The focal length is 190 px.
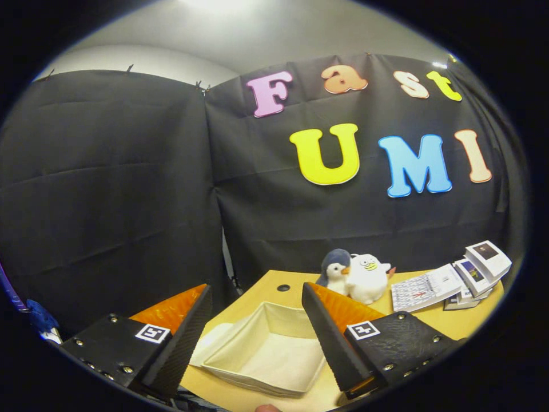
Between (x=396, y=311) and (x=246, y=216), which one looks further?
(x=246, y=216)

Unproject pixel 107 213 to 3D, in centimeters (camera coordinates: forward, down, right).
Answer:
(52.3, 2.4, -65.2)

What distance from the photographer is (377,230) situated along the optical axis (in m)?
0.76

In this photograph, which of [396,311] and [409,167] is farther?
[409,167]

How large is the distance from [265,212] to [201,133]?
65.4 cm

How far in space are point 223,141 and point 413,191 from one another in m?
1.04

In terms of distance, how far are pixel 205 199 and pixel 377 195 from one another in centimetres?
87.1

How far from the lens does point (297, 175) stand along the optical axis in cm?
89.8

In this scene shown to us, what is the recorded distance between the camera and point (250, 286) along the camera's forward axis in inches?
43.42

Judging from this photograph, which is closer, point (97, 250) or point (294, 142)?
point (97, 250)

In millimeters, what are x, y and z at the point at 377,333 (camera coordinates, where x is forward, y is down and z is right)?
(59, 68, 53)

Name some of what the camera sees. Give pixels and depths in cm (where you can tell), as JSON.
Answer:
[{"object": "ceiling", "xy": [217, 4]}, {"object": "wooden table", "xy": [457, 322]}, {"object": "black cloth wall", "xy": [113, 183], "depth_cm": 55.1}]

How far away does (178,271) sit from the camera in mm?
759

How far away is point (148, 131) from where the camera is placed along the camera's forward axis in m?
0.69

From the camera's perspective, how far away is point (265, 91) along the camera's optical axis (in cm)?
90.3

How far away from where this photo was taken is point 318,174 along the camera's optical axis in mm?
861

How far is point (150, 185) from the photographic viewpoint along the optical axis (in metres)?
0.70

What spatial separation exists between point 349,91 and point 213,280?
1369 millimetres
